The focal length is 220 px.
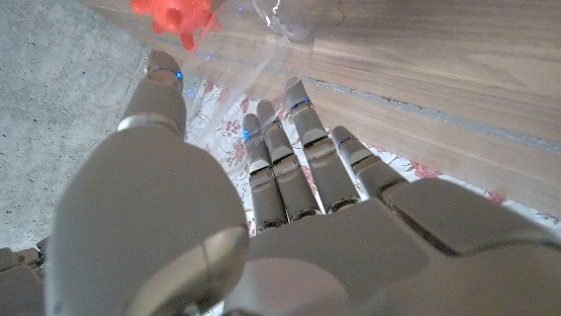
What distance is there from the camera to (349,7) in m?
0.148

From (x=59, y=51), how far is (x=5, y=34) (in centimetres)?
8.9

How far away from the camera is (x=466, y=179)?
41.0cm

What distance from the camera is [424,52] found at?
0.157 m

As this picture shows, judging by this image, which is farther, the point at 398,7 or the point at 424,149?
the point at 424,149

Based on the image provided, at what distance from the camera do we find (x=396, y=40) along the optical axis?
0.157 meters

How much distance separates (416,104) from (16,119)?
0.832 metres

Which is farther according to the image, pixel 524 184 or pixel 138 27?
pixel 138 27

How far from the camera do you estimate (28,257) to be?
0.528 feet

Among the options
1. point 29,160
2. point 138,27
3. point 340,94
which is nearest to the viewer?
point 340,94

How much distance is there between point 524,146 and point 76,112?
881 mm

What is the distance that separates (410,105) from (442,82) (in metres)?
0.063

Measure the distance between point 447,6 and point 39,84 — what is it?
796 mm

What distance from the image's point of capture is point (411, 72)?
0.184m

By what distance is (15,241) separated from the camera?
58.2 cm

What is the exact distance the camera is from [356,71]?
22.2 cm

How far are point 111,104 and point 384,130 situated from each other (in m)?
0.749

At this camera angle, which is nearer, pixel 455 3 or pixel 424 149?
pixel 455 3

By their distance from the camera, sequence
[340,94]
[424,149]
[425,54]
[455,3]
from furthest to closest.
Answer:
[424,149] > [340,94] > [425,54] > [455,3]

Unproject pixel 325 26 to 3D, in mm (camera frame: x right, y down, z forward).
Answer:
(34, -92, 178)

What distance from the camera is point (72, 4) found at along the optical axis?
0.509m

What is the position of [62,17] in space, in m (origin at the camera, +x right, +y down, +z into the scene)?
(-0.529, -0.311, 0.504)

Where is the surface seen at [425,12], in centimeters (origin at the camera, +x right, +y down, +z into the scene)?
(7.5, -7.0, 12.8)
